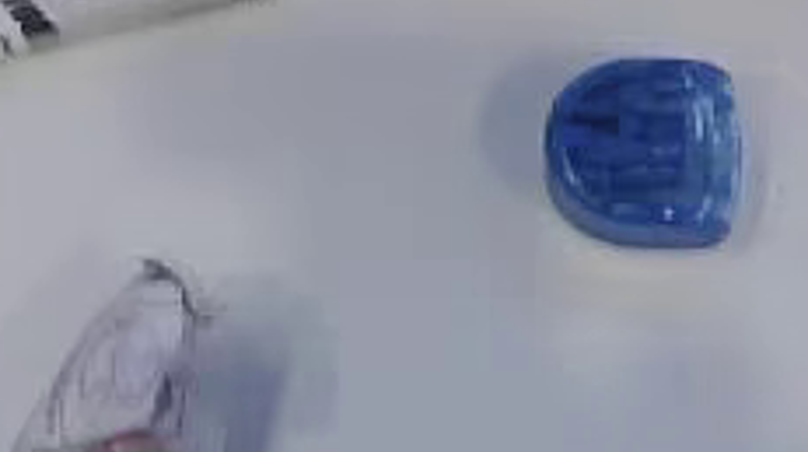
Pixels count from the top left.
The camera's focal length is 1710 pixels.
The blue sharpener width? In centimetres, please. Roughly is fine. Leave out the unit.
4
